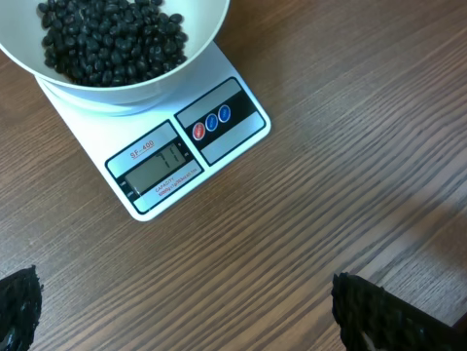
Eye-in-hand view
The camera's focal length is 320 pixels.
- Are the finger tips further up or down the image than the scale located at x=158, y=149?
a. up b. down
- b
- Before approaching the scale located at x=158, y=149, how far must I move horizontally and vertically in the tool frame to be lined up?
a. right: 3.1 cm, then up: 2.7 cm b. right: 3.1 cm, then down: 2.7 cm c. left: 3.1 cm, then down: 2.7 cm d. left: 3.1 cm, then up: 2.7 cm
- c
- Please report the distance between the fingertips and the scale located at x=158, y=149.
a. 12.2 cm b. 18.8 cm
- b
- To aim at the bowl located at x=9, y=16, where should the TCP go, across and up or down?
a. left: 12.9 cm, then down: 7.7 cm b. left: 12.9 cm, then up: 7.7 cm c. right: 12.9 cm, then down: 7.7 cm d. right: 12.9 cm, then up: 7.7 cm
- b
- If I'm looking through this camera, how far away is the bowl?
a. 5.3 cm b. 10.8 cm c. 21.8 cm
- c
